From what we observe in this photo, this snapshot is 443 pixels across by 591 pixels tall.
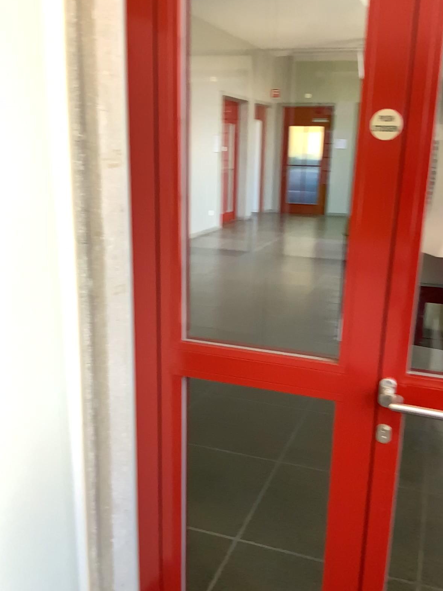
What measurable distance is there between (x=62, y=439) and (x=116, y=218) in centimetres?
59

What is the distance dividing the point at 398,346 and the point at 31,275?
2.77 ft

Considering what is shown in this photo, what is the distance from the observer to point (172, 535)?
168 centimetres

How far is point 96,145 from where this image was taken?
142 cm

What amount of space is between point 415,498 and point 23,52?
2480 millimetres

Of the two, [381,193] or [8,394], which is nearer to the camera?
[381,193]

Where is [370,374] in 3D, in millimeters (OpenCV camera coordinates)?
(337, 178, 1348)

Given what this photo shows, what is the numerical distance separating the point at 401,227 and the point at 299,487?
1918 mm

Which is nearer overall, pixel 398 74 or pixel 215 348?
pixel 398 74

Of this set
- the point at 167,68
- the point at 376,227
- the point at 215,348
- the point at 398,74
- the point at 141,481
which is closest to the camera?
the point at 398,74

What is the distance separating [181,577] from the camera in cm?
218

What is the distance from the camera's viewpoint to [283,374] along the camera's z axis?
144 centimetres

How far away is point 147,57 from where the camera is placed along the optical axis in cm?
136

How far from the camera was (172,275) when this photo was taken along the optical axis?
1.47m

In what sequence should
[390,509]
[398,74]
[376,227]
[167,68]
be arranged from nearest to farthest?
[398,74] → [376,227] → [167,68] → [390,509]

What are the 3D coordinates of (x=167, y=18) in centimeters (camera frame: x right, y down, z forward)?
(-12, -60, 133)

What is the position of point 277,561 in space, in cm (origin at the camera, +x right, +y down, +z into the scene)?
(22, 105, 234)

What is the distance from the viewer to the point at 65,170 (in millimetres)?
1387

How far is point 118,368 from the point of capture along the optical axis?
1.57 m

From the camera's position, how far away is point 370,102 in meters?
1.22

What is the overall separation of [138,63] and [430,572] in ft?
6.86

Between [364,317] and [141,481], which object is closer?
[364,317]

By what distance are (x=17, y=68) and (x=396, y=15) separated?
782 millimetres
